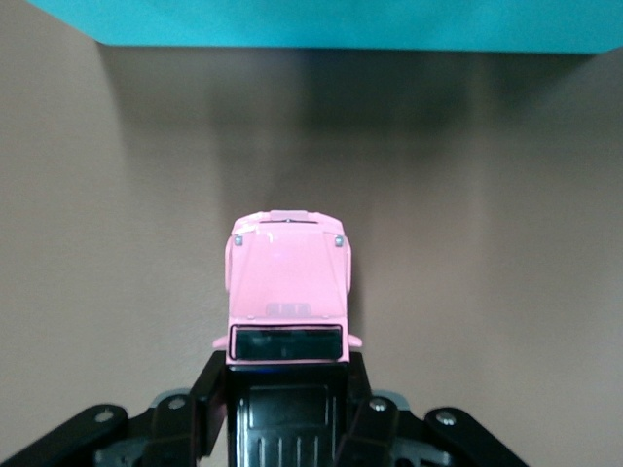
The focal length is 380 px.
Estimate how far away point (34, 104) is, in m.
0.207
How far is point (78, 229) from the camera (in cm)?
21.6
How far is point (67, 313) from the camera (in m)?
0.221
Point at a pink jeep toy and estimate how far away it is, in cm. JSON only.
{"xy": [286, 257], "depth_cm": 14.6}
